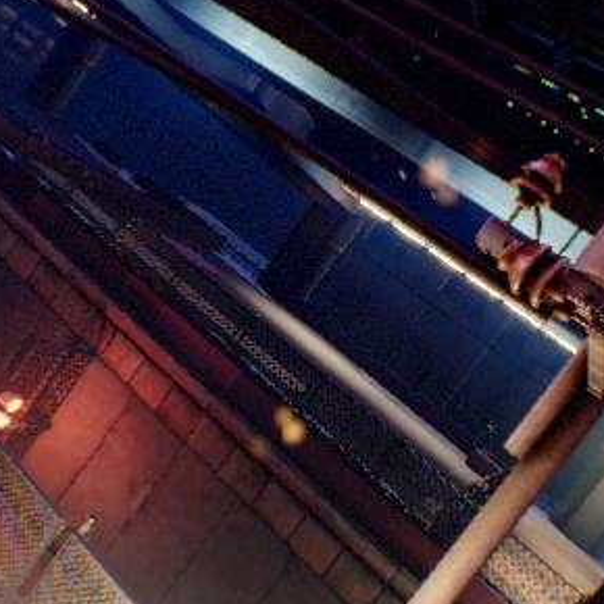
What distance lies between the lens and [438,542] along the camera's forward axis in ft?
47.4

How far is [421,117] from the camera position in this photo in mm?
12075

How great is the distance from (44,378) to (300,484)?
8.43 meters

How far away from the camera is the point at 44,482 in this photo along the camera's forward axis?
1866 cm

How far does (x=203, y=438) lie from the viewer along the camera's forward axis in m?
16.9

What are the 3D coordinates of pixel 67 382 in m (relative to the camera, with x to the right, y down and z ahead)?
(-6.41, 2.27, 18.99)

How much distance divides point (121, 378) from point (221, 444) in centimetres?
360

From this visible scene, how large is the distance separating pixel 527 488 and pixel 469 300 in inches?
1816

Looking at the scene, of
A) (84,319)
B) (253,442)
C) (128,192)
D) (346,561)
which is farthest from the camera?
(128,192)

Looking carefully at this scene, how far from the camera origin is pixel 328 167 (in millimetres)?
2022

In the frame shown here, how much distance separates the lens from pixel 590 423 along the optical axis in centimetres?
360

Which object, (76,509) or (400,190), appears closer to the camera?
(76,509)

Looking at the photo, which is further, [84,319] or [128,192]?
[128,192]

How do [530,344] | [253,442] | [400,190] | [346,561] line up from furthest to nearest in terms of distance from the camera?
[530,344], [400,190], [253,442], [346,561]

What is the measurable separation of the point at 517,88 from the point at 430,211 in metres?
17.8

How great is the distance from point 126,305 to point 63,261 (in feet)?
7.77

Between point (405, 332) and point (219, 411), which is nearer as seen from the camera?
point (219, 411)

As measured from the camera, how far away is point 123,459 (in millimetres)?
17784

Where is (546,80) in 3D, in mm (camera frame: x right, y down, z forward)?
(3652, -3269, 9713)

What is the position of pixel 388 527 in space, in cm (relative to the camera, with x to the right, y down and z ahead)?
(199, 513, 1479)

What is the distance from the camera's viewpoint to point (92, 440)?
18.3 m

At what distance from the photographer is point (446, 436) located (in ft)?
118

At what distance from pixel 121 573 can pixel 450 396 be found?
3349 centimetres
